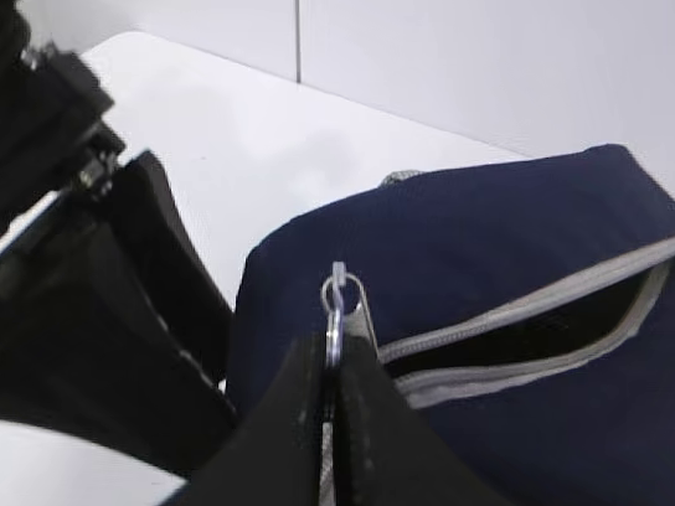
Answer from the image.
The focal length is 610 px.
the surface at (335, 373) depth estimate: 10 cm.
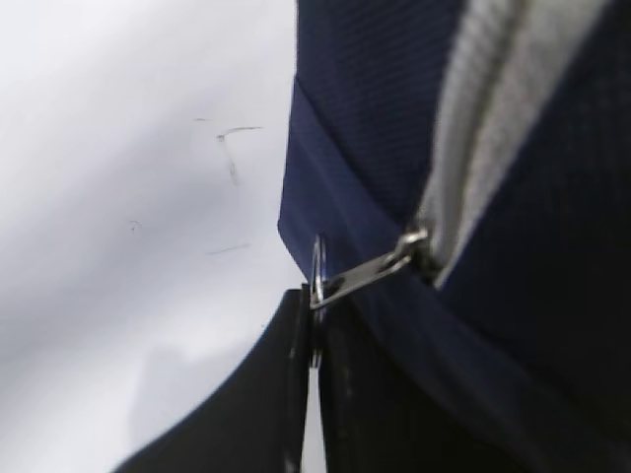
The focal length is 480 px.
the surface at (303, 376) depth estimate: 9 cm.
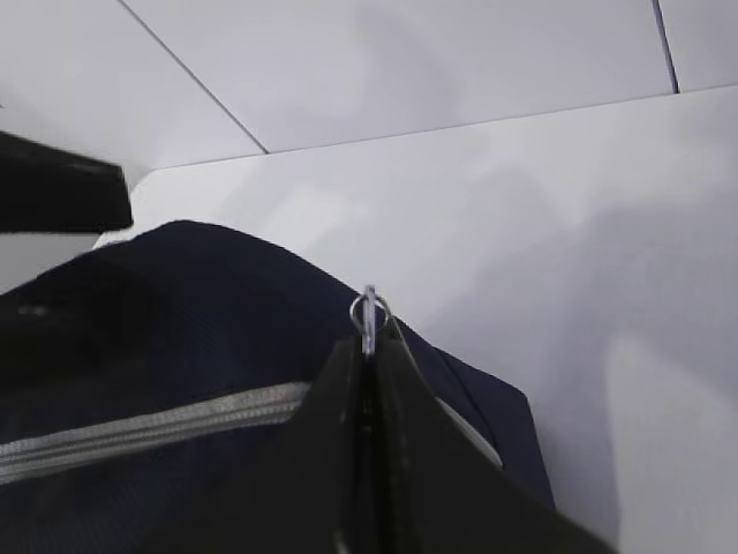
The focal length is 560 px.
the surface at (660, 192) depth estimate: 32 cm.
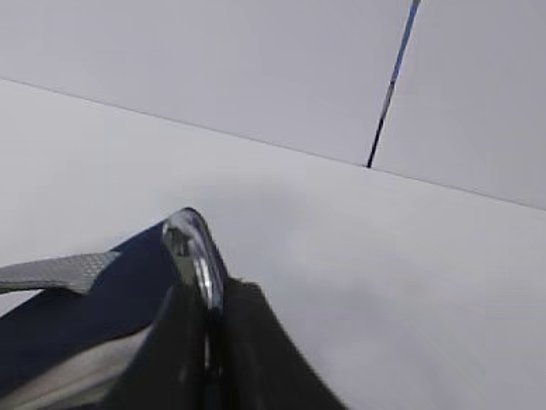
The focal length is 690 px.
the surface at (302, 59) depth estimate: 50 cm.
